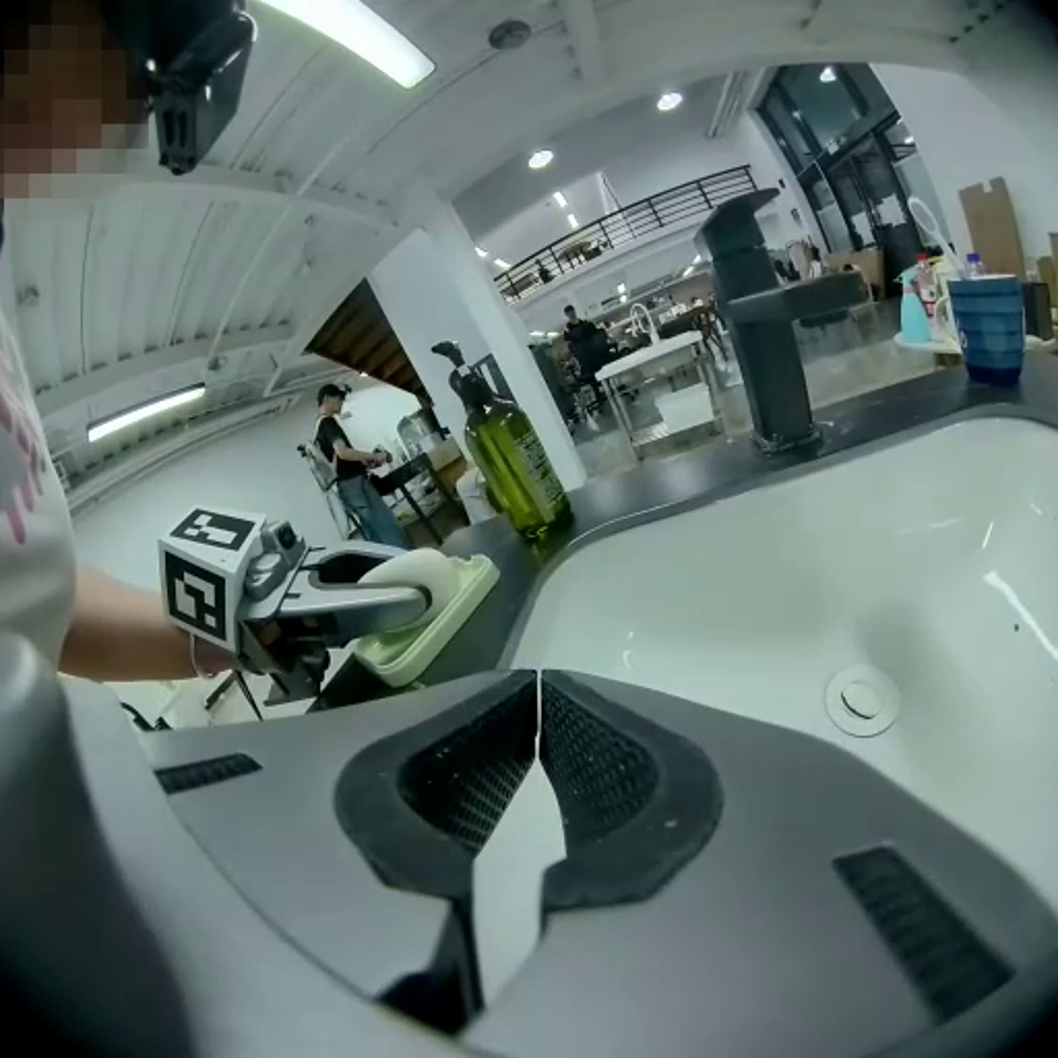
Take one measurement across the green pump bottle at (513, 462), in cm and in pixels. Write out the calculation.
True span ≈ 18.6 cm
Edge pixels: (454, 343), (547, 530)
Span in the image = sqrt((547 - 454)^2 + (530 - 343)^2) = 209 px
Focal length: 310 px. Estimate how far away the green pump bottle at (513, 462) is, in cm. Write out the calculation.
Depth = focal length * true span / span in the image = 310 * 18.6 / 209 = 27.6 cm
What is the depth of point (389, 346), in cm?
362.6
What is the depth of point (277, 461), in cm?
367.2
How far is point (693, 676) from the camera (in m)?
0.124
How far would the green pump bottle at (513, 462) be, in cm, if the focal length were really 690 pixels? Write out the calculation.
Depth = focal length * true span / span in the image = 690 * 18.6 / 209 = 61.4 cm
